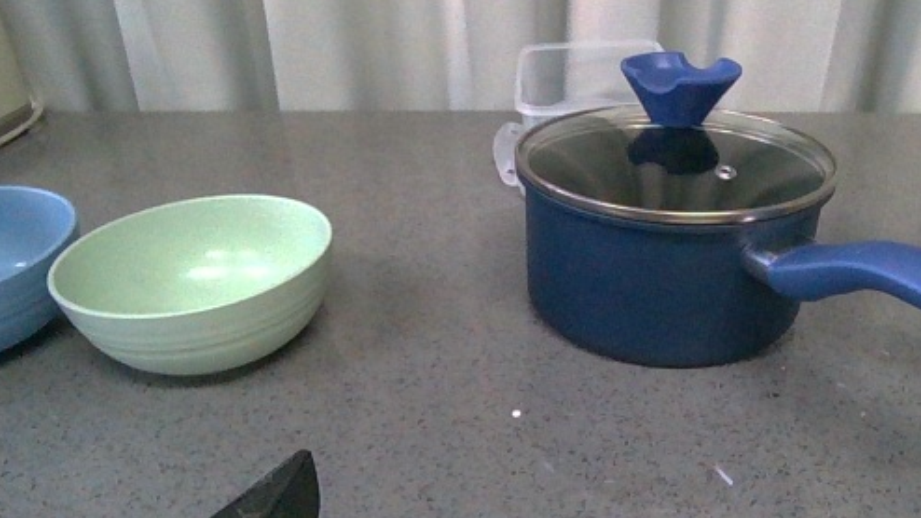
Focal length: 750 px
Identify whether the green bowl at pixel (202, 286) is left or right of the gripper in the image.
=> Left
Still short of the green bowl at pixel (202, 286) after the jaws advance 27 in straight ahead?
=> No
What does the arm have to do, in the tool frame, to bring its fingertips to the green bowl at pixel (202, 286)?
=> 8.4 in to the left / 5.4 in down / 12.0 in forward
